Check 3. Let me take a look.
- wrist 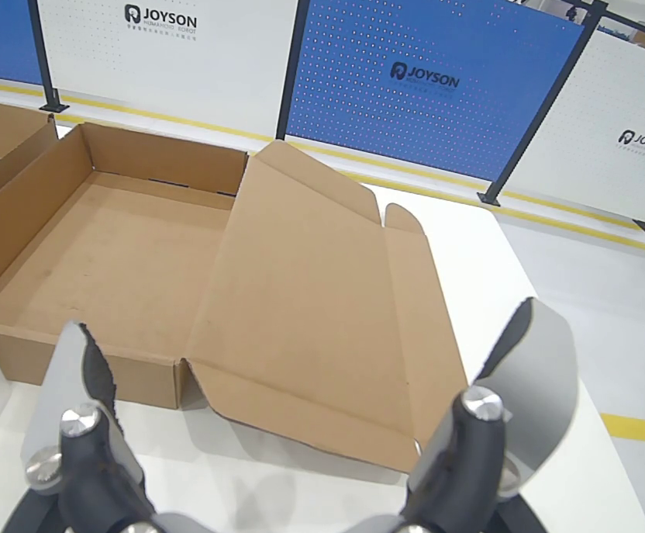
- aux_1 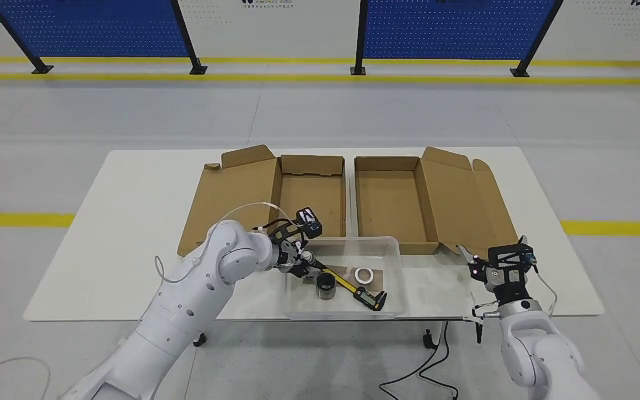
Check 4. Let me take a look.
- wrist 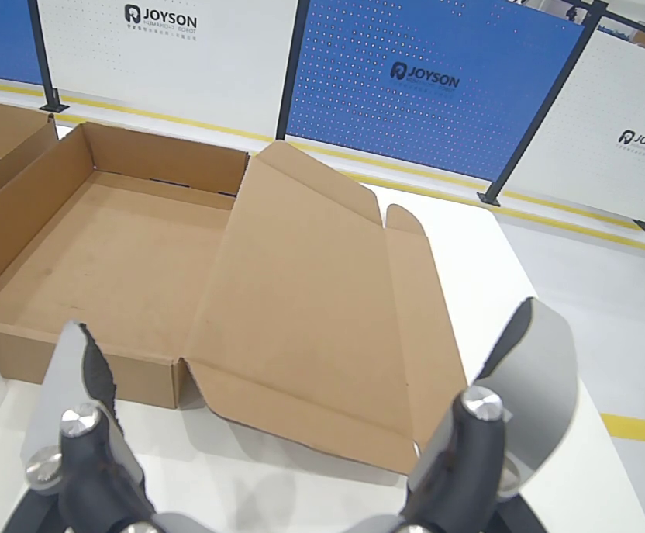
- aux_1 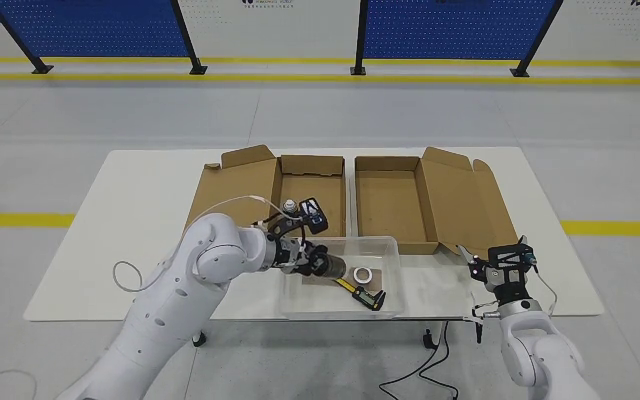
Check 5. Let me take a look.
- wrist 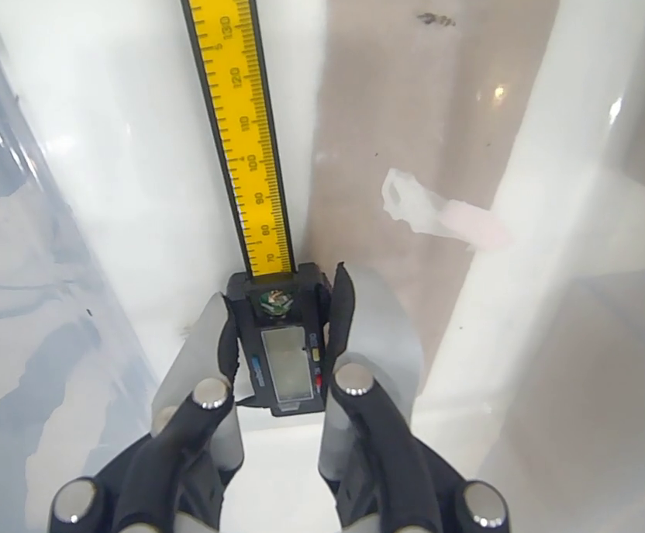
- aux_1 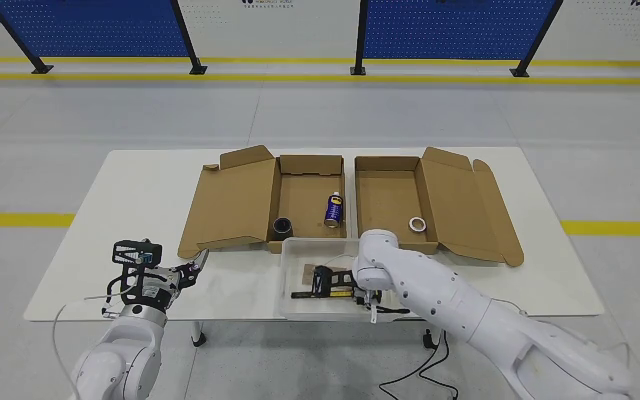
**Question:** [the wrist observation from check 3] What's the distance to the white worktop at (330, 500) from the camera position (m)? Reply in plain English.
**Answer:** The distance between the lens and the white worktop at (330, 500) is 0.26m.

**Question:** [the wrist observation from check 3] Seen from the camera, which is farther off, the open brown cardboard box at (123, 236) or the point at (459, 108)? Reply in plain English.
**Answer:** Seen from the camera, of the open brown cardboard box at (123, 236) and the point at (459, 108) the further one is the point at (459, 108).

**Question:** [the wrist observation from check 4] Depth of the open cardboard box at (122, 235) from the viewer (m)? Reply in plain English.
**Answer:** The open cardboard box at (122, 235) sits 0.40m from the camera.

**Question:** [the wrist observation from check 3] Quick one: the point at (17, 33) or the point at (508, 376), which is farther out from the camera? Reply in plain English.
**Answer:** Of the two, the point at (508, 376) and the point at (17, 33), the farther is the point at (17, 33).

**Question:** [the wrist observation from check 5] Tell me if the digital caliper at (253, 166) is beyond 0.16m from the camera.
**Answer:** no

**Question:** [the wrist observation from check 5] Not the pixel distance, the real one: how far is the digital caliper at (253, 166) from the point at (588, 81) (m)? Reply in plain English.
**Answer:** The real-world distance between the digital caliper at (253, 166) and the point at (588, 81) is approximately 0.09m.

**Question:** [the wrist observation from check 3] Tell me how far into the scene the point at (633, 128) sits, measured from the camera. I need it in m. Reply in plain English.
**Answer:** In camera coordinates, the point at (633, 128) has a depth of 2.32m.

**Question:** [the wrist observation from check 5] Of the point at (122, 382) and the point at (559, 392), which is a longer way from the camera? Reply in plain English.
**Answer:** Comparing the point at (559, 392) and the point at (122, 382), the more distant object is the point at (559, 392).

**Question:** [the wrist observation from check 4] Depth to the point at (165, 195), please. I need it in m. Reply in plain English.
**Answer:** The distance between the lens and the point at (165, 195) is 0.47m.

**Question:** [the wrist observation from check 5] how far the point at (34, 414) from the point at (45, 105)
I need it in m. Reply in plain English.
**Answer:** The distance separating the point at (34, 414) and the point at (45, 105) is roughly 0.08m.

